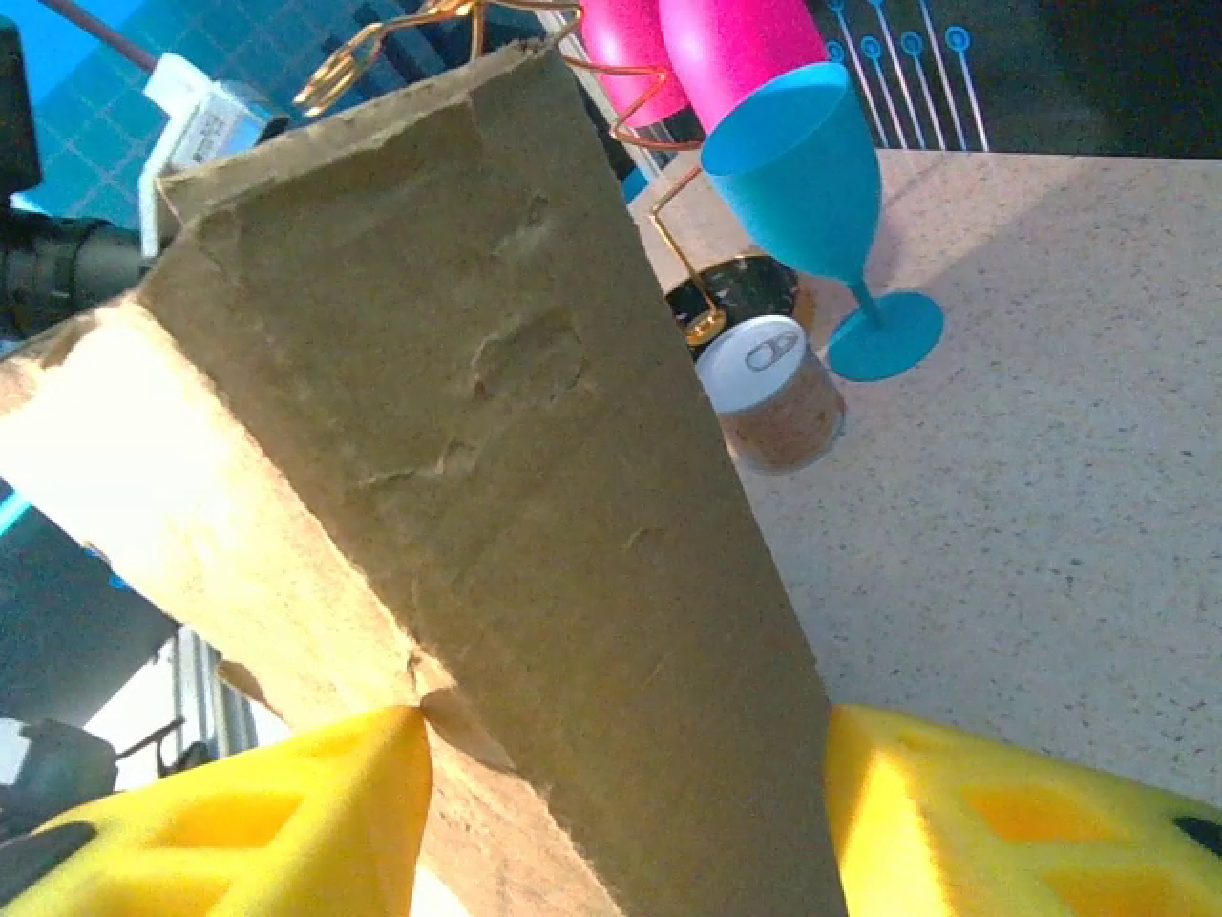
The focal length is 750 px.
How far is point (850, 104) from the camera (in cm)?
36.0
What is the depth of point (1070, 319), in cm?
40.6
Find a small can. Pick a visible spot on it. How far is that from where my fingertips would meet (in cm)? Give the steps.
Where the fingertips would meet: at (624, 743), depth ≈ 9.3 cm
Small can: at (778, 405), depth ≈ 42.0 cm
Forward = object depth - fingertip depth = 42.0 - 9.3 = 32.7 cm
Right of the fingertips ≈ 9.1 cm
Down from the fingertips ≈ -6.8 cm
Distance = sqrt(forward^2 + right^2 + down^2) = sqrt(32.7^2 + 9.1^2 + (-6.8)^2) = 34.6 cm
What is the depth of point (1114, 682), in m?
0.295
